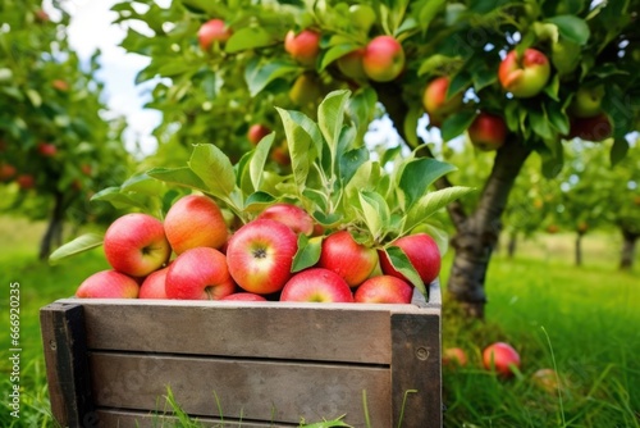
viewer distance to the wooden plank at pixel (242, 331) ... 843mm
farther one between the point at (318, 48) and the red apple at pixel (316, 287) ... the point at (318, 48)
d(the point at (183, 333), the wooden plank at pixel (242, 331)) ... 65mm
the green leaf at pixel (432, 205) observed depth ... 883mm
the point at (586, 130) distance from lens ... 1245mm
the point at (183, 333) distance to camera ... 859mm
